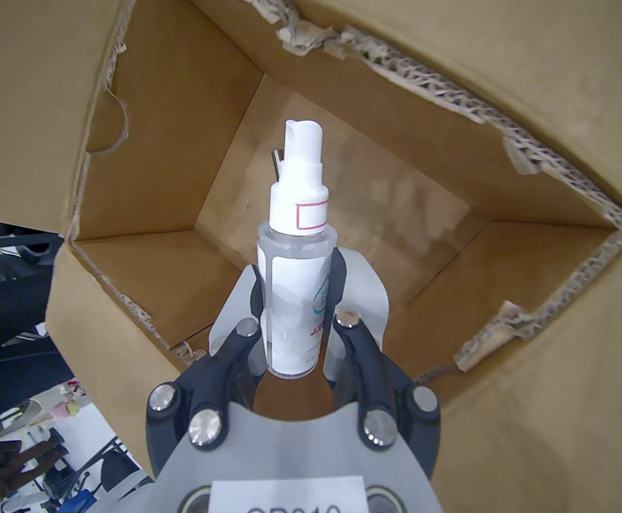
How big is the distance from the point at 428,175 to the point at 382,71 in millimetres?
155

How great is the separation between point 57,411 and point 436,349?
4.090 feet

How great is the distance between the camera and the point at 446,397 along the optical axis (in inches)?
4.68

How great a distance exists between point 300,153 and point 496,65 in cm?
8.0

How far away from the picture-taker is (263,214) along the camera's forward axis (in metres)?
0.300

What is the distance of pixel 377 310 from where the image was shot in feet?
0.296

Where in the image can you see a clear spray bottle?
(297, 272)

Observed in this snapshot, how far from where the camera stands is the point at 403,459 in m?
0.055

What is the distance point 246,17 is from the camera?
13.0 cm

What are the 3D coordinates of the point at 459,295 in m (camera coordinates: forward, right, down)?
(0.177, 0.121, 0.028)

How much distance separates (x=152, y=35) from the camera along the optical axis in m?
0.155

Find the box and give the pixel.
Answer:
(437, 145)

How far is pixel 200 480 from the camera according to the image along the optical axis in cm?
5.0

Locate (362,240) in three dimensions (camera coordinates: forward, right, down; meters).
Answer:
(0.264, 0.066, -0.020)

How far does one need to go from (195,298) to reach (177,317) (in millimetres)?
32

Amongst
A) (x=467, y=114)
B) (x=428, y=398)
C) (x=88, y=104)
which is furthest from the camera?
(x=88, y=104)

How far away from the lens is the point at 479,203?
0.194 meters

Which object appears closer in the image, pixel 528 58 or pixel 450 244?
pixel 528 58

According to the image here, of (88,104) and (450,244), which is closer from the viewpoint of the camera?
(88,104)
